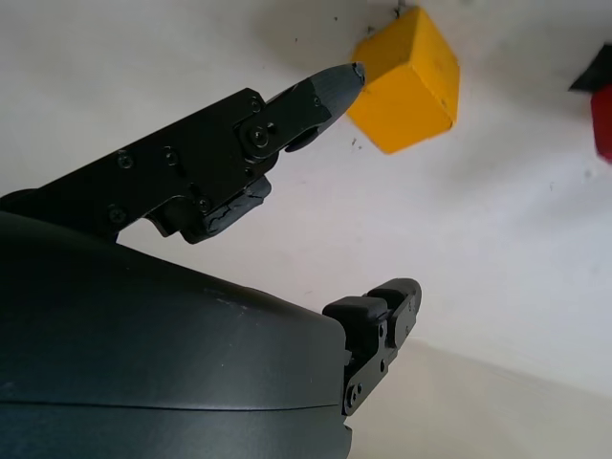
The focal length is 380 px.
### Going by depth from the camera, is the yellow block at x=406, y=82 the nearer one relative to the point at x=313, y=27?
Yes

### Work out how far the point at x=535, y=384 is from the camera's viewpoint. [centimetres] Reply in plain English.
Relative to the camera, the point at x=535, y=384 sits at a depth of 64.2 cm.

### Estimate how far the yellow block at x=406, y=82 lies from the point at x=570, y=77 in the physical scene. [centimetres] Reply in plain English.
In the real scene, the point at x=570, y=77 and the yellow block at x=406, y=82 are separated by 10.2 cm, point to point.

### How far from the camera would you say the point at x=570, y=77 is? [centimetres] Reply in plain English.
The estimated depth of the point at x=570, y=77 from the camera is 20.7 cm.

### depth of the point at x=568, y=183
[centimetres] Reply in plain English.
The camera depth at the point at x=568, y=183 is 27.0 cm.

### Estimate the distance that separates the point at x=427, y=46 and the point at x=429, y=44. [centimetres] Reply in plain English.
The vector from the point at x=427, y=46 to the point at x=429, y=44 has a length of 0.4 cm.

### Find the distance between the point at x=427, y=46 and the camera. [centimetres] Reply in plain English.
The camera depth at the point at x=427, y=46 is 19.0 cm.

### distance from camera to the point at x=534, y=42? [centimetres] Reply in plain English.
The depth of the point at x=534, y=42 is 19.7 cm.

